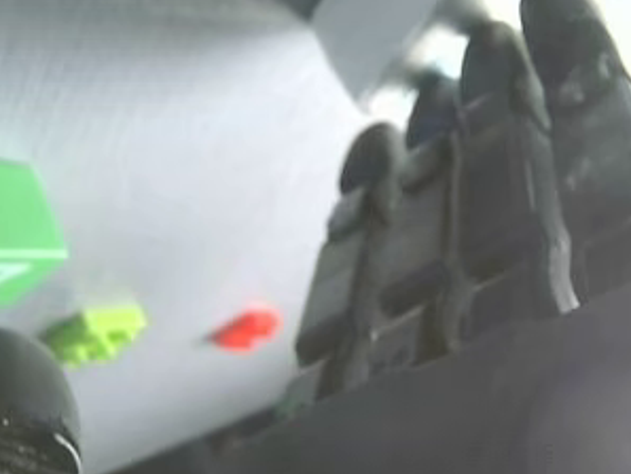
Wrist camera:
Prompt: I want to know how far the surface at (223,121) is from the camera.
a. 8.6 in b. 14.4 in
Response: a

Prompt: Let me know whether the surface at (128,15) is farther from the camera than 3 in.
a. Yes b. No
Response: a

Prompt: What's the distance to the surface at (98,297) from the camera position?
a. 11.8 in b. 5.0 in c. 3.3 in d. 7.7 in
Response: a

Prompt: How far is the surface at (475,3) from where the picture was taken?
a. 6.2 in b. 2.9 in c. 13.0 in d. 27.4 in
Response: a

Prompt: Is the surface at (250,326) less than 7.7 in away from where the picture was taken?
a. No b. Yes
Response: a

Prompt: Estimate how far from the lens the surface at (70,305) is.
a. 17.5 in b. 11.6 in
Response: b

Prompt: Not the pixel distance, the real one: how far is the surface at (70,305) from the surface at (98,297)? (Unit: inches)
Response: 0.4 in

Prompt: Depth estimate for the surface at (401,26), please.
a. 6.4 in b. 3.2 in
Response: a

